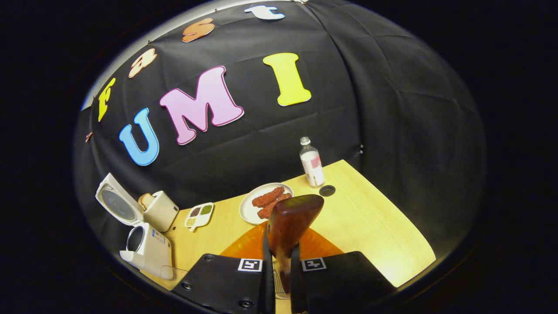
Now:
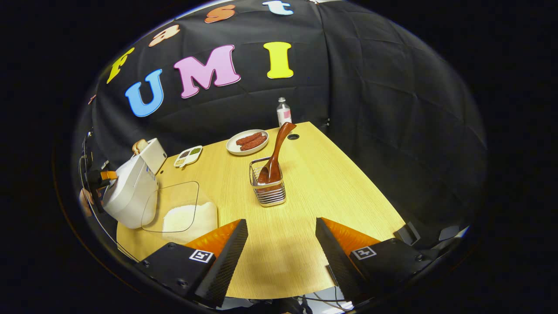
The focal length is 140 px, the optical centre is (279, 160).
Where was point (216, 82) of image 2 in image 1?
[214, 120]
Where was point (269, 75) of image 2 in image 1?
[281, 101]
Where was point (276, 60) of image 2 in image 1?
[285, 79]
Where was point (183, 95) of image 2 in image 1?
[179, 141]
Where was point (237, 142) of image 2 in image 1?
[253, 202]
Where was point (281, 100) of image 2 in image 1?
[305, 142]
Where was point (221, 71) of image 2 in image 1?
[216, 104]
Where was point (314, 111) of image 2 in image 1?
[344, 140]
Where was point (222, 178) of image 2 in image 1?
hidden
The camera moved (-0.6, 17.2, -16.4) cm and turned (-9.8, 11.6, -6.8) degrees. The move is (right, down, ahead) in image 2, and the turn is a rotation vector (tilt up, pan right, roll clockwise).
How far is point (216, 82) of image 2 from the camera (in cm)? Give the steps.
Match in image 1: (214, 120)
Lens distortion: too large to triangulate
Depth by eye ≈ 60.1 cm
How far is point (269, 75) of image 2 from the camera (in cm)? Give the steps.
Match in image 1: (281, 101)
Lens distortion: too large to triangulate
Depth by eye ≈ 67.9 cm
